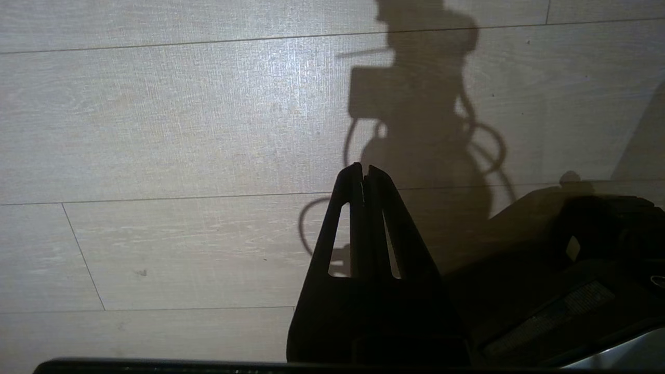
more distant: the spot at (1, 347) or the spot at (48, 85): the spot at (1, 347)
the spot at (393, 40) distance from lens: 388mm
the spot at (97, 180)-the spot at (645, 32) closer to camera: the spot at (645, 32)
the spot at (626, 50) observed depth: 388mm
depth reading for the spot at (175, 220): 482mm
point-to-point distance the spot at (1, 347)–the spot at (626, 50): 1052mm
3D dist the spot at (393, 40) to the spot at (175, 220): 378mm
